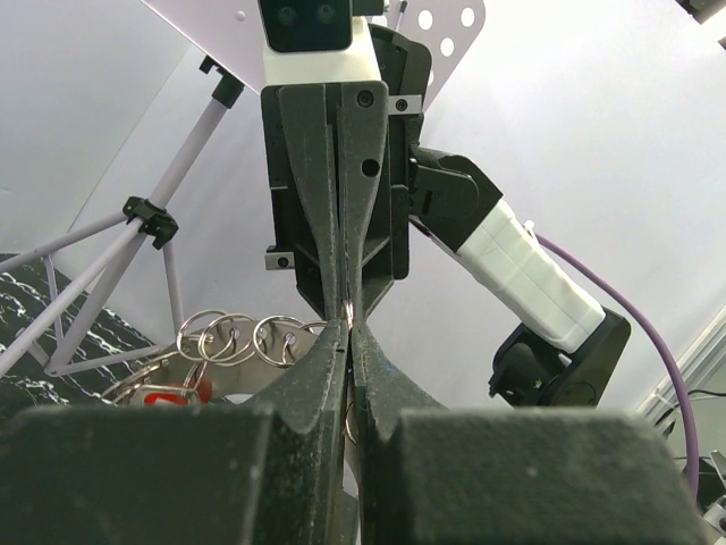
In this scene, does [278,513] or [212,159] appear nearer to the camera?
[278,513]

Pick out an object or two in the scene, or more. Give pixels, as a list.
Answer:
- thin round metal keyring [348,309]

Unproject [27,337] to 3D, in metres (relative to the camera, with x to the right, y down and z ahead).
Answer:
(-0.296, 0.056, 0.398)

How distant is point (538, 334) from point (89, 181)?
0.802 meters

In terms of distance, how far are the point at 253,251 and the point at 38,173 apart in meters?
0.362

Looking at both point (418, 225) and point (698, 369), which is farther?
point (698, 369)

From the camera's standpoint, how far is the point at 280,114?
8.32 inches

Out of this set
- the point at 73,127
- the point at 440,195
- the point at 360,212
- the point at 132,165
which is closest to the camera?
the point at 360,212

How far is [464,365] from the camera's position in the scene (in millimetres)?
778

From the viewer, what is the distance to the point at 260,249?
0.791 meters

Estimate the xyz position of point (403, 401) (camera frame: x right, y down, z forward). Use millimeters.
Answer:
(9, 23, 81)

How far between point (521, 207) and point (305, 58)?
2.022 ft

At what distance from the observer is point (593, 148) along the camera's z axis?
0.732 meters

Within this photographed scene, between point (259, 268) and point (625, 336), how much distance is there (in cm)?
57.5

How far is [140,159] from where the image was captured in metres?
0.819

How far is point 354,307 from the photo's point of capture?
6.66 inches

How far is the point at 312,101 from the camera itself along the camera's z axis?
0.656ft

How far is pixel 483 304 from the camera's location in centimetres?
76.6
